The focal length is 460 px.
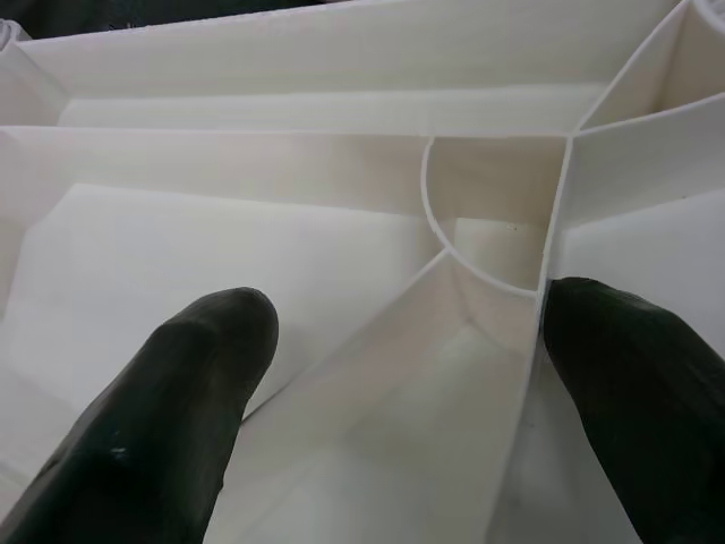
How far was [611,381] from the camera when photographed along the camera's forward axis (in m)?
0.073

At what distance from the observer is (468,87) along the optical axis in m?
0.140

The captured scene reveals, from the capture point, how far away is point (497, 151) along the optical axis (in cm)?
10.1

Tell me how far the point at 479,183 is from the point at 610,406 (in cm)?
5.7

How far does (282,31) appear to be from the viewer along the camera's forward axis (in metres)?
0.150

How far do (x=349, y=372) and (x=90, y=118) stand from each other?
7.15 inches

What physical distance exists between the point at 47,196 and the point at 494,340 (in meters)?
0.195

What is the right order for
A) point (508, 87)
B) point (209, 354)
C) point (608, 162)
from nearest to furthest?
1. point (209, 354)
2. point (608, 162)
3. point (508, 87)

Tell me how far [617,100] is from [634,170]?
0.019m

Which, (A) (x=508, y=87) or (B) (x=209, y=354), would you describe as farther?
(A) (x=508, y=87)

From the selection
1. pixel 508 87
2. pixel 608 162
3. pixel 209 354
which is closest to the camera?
pixel 209 354

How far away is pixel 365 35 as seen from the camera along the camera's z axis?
136 millimetres

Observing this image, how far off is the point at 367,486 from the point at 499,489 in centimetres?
3.2

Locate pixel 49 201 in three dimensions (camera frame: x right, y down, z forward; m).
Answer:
(-0.136, -0.031, 0.198)

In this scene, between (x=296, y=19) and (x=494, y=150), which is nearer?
(x=494, y=150)

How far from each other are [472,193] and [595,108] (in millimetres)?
32

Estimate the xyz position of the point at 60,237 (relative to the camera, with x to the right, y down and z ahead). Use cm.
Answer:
(-12.9, -1.5, 19.4)

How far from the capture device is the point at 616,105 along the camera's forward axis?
0.345 feet

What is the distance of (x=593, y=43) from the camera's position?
0.110 meters

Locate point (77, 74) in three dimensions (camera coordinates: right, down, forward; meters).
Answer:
(-0.132, -0.091, 0.211)

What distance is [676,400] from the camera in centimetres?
6.0

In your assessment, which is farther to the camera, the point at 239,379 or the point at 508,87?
the point at 508,87

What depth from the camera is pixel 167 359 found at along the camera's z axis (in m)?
0.065
